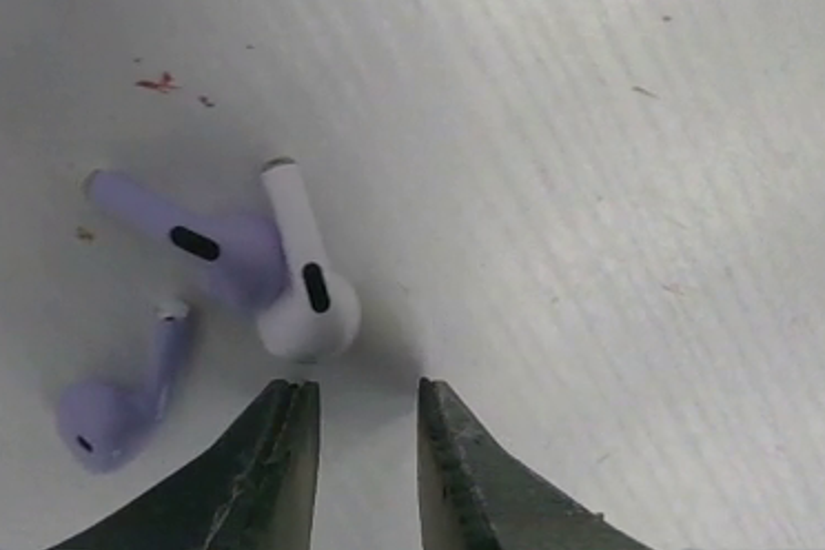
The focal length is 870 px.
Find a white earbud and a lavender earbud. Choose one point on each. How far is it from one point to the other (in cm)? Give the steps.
White earbud: at (313, 320), depth ≈ 14.5 cm
Lavender earbud: at (107, 420), depth ≈ 14.4 cm
Difference across the image ≈ 3.8 cm
Depth difference = 14.5 − 14.4 = 0.1 cm
Straight-line distance = √(difference across the image² + depth difference²) = √(3.8² + 0.1²) = 3.8 cm
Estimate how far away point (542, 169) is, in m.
0.139
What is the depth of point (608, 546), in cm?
7.9
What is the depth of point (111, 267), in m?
0.141
